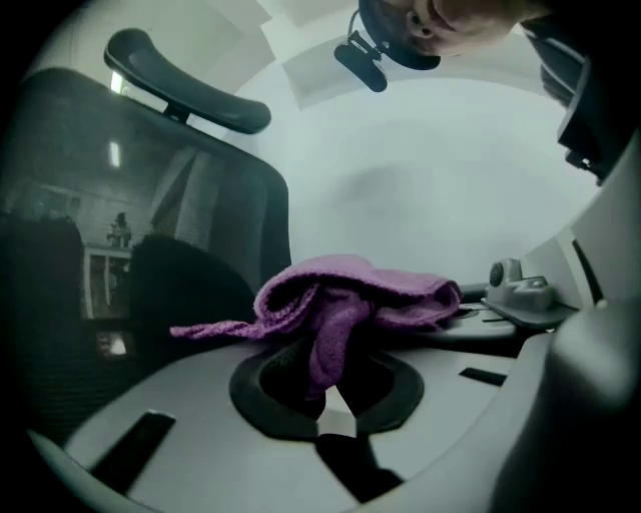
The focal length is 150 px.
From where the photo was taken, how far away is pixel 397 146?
0.377 metres

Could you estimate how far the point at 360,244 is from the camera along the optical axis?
1.259ft

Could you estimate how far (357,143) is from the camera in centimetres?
40.4

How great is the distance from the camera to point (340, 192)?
402 millimetres

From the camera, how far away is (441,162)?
13.50 inches

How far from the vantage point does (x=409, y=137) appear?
36.9cm

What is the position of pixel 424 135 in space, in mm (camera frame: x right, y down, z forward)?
(338, -398, 356)

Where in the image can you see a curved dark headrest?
(185,86)

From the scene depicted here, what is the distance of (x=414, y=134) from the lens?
1.197 feet

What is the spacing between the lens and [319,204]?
407mm

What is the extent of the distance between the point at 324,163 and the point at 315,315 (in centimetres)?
45.1

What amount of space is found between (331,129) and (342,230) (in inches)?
14.26

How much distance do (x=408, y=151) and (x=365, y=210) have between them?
24.9 centimetres

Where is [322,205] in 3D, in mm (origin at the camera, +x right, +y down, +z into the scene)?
(2, -142, 406)
